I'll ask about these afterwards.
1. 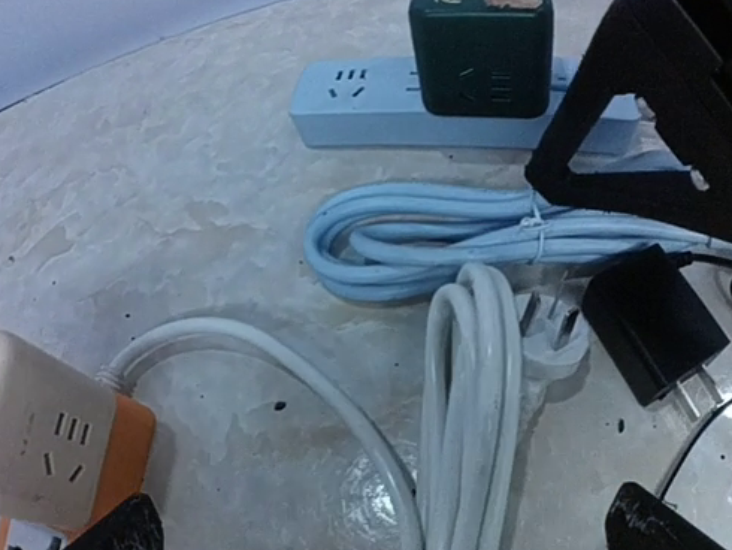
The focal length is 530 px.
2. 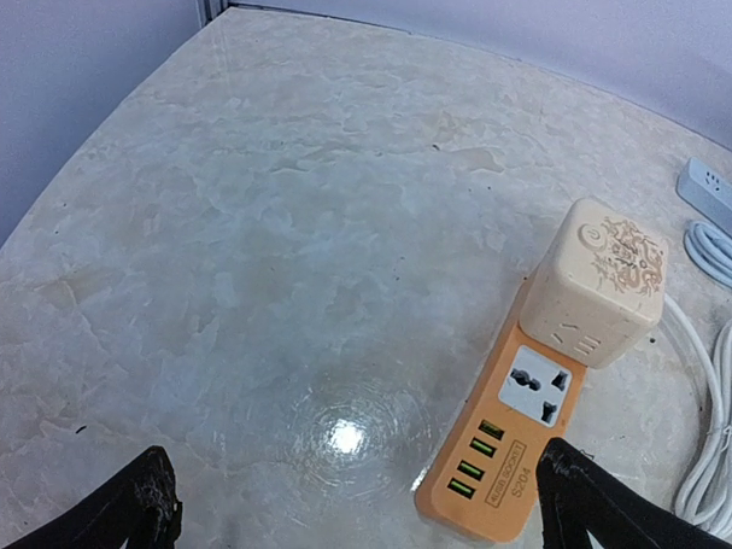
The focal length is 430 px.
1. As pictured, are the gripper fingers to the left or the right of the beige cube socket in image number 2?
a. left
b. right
a
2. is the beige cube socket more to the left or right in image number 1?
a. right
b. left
b
